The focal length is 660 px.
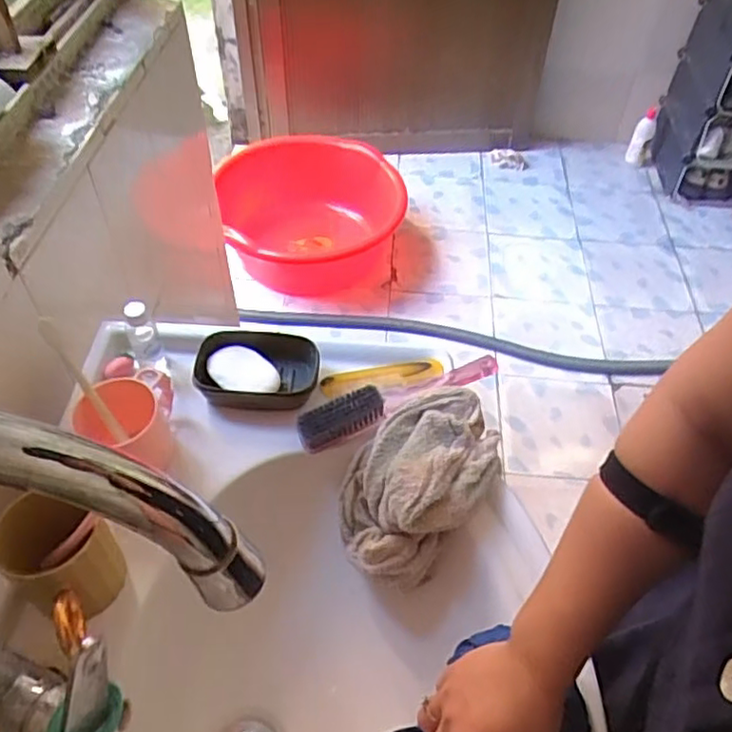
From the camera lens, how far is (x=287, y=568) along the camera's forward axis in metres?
0.692

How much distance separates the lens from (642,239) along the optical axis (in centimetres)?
218.4

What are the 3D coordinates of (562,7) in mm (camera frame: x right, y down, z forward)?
(587, -1073, 1966)

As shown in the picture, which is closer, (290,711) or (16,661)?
(16,661)

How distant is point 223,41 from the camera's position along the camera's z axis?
2.280 m

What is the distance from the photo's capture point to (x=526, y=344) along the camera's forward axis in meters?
1.845

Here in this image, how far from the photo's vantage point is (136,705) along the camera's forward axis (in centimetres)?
61.6

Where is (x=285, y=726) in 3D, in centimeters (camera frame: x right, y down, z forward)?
(-7.9, 35.5, 64.8)

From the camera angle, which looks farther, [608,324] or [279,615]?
[608,324]

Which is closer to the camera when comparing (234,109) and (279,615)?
(279,615)

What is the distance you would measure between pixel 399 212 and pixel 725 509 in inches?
78.41

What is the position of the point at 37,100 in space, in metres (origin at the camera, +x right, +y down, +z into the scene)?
(-0.411, -0.333, 0.824)

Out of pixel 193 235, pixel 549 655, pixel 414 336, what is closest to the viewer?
pixel 549 655

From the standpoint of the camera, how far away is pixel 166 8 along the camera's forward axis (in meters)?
1.041

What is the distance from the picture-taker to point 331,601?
0.699 meters

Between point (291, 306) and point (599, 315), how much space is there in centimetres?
90.6

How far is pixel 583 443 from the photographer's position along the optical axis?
5.292 feet

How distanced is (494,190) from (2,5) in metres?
1.779

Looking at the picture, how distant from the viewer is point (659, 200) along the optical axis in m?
2.314

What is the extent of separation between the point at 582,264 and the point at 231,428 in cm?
176.8

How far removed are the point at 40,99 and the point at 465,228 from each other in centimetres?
157.8

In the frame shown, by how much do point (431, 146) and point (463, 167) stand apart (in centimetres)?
22.8

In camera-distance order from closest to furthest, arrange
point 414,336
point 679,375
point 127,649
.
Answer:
point 679,375 → point 127,649 → point 414,336
